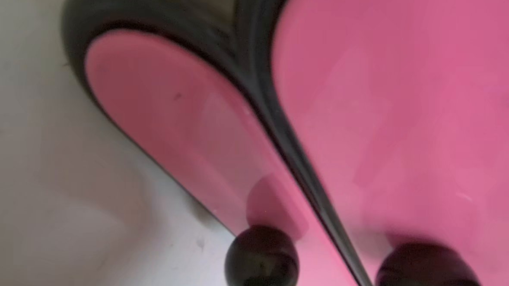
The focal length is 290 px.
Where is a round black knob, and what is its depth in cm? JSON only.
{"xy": [263, 260], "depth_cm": 9.8}
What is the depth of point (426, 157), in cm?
6.1
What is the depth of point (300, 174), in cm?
7.9
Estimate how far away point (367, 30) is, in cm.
4.5
